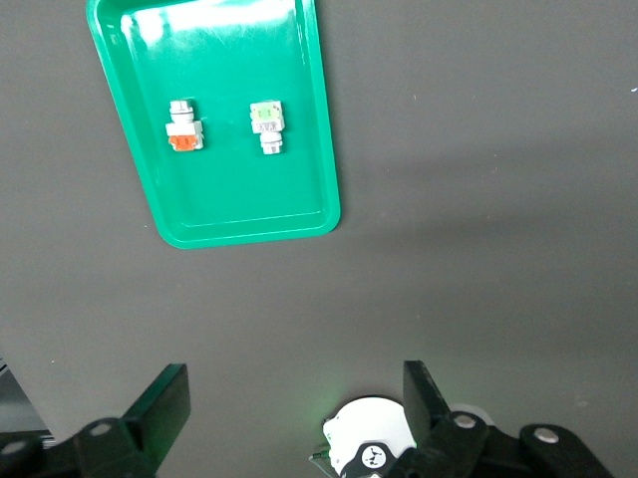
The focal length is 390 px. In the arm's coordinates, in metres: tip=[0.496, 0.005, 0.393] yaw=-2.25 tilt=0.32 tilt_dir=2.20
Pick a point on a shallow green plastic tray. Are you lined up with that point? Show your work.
Shallow green plastic tray: pixel (224, 55)
Spot straight below the gripper: (337, 180)
Error right in the image: about -0.139 m
Error up in the image: about 0.155 m
Image right, in the arm's axes = (cos(yaw), sin(yaw)) = (cos(-2.25), sin(-2.25)) = (-0.628, -0.778)
Image up, in the arm's axes = (-sin(yaw), cos(yaw)) = (0.778, -0.628)
Move = error right * image right + error up * image up = -0.139 * (-0.628, -0.778) + 0.155 * (0.778, -0.628) = (0.208, 0.011) m
New position = tip + move = (0.496, 0.005) + (0.208, 0.011) = (0.704, 0.016) m
Distance to move = sqrt(0.208^2 + 0.011^2) = 0.208 m
Lined up (within 0.02 m)? 0.208 >= 0.02, so no
